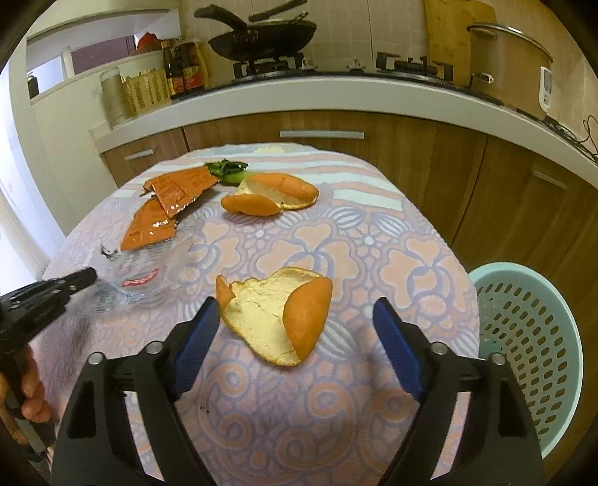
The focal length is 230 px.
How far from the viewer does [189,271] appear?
7.44 inches

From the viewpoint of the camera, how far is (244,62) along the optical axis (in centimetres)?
53.2

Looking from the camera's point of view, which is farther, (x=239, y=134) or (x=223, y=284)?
(x=239, y=134)

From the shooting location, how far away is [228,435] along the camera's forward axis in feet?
0.31

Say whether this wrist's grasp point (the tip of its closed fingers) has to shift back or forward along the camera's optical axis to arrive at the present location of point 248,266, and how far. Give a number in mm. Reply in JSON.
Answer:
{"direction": "forward", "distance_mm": 57}

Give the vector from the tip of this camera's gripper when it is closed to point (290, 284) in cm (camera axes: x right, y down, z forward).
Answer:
(-0.6, -0.9, 2.1)

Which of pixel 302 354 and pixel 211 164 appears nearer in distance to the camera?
pixel 302 354

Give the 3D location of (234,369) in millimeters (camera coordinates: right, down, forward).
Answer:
(-41, 81, 127)

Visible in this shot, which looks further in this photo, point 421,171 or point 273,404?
point 421,171

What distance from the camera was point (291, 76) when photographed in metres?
0.36

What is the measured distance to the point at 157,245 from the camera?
0.705 feet

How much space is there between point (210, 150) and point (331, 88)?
0.24 meters

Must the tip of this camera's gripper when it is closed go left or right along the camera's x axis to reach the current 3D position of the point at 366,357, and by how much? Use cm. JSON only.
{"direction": "right", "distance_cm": 4.0}

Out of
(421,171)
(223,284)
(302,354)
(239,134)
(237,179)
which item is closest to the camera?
(302,354)

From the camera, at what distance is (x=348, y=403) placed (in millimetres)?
106

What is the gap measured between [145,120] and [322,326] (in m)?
0.56

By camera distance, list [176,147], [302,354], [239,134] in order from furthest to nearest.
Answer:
[176,147]
[239,134]
[302,354]

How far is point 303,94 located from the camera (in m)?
0.31

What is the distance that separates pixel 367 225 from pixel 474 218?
0.36 metres

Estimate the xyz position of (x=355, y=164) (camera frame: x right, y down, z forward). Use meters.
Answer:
(0.072, -0.099, 0.272)

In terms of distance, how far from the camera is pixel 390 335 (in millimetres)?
92

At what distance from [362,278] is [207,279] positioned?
12.5 cm

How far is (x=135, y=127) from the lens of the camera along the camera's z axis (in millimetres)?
405

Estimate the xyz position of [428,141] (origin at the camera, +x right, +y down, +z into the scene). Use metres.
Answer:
(0.217, -0.170, 0.313)

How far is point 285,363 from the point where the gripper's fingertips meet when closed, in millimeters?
34

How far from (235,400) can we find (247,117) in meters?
0.41

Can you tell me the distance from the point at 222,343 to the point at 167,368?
0.267ft
